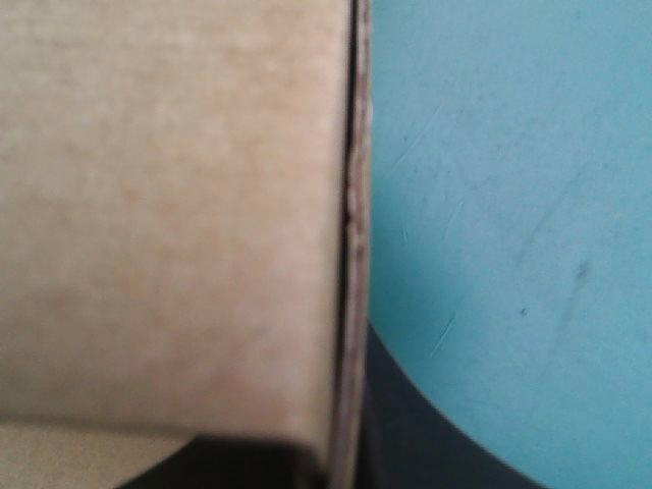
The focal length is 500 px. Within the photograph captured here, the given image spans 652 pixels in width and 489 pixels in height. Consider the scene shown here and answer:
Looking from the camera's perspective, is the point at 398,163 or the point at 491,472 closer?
the point at 491,472

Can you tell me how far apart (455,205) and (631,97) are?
107 mm

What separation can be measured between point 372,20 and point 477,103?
78mm

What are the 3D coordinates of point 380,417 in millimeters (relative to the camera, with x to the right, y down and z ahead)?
(9, 30, 78)

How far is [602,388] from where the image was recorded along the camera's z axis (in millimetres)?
260

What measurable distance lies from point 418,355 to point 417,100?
143 mm

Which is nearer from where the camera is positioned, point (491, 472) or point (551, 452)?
point (491, 472)

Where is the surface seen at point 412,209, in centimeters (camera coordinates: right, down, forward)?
(4.9, -0.6, 28.3)

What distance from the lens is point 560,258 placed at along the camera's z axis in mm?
268

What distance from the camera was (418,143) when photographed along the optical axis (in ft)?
0.94

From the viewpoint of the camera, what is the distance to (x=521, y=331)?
269 mm

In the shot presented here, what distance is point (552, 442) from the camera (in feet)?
0.86

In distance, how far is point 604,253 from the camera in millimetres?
265

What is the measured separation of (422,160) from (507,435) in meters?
0.15

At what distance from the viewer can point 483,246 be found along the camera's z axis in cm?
27.6

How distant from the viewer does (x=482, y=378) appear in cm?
27.0

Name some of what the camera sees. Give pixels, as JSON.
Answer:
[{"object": "board", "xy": [172, 204]}]

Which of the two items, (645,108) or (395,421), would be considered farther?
(645,108)
